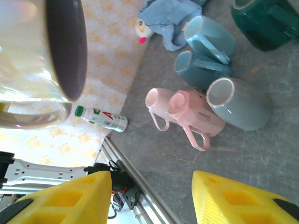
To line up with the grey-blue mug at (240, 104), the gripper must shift right.
